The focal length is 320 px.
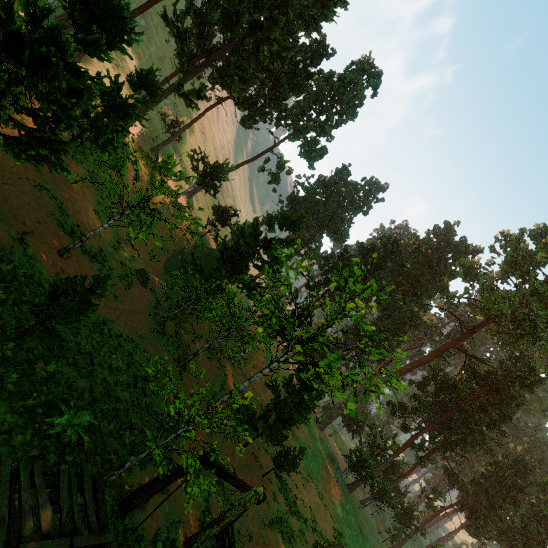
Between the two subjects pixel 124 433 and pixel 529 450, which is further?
pixel 529 450

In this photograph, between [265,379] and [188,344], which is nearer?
[188,344]

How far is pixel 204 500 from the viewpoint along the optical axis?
49.8 ft

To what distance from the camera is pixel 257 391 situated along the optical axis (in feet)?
119

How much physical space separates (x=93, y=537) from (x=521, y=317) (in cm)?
5089

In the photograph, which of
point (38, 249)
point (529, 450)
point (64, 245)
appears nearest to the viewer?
point (38, 249)

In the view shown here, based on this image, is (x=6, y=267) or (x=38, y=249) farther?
(x=38, y=249)

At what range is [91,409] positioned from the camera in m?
11.3

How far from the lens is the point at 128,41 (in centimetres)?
975

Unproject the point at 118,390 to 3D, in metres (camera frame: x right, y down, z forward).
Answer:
(-6.92, 5.15, 13.81)

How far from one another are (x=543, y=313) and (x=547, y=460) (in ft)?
150

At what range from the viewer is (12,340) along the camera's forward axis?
32.9 ft

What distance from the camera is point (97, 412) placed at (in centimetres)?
1143

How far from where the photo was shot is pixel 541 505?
46.2m

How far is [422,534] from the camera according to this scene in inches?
1813

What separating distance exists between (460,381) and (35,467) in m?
53.2

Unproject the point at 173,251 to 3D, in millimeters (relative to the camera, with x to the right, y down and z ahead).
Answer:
(-10191, -2282, 31384)

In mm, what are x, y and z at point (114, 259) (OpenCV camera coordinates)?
(-10872, -1006, 21069)

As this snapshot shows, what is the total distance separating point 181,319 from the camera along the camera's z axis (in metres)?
27.6

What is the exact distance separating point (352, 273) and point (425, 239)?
4295 centimetres

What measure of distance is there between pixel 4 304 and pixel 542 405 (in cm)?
9133

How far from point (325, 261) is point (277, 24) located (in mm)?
29262

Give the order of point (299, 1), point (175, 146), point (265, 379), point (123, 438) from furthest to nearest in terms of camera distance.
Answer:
point (175, 146), point (265, 379), point (299, 1), point (123, 438)
